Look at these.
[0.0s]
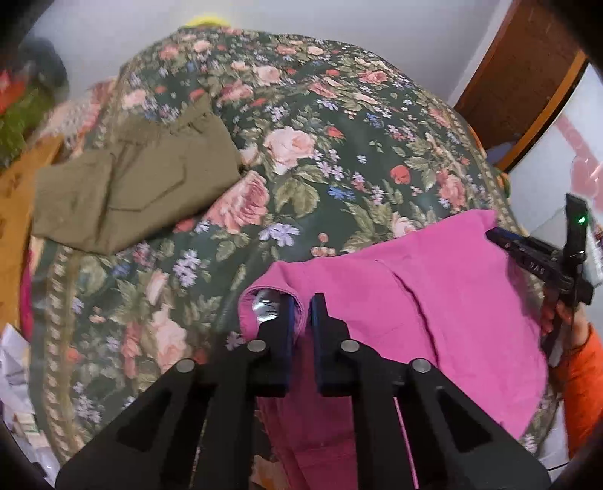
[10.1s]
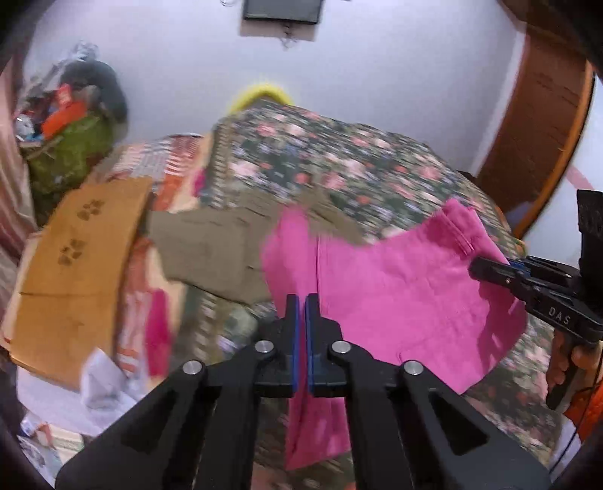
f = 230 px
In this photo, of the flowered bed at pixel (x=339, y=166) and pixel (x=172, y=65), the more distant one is pixel (x=172, y=65).
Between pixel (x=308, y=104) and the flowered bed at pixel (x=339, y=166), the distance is 40 in.
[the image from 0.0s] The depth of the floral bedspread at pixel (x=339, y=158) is 9 in.
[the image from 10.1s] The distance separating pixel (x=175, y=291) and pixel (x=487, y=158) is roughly 105 in.
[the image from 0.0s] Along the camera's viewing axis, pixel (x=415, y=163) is 10 in out.
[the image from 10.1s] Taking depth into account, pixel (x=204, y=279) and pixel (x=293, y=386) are 10 in apart.
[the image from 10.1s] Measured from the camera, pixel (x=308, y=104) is 49 in away.
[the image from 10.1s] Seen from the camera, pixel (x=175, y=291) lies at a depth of 10 in.
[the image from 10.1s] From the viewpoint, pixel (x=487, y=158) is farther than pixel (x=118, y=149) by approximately 42 in.
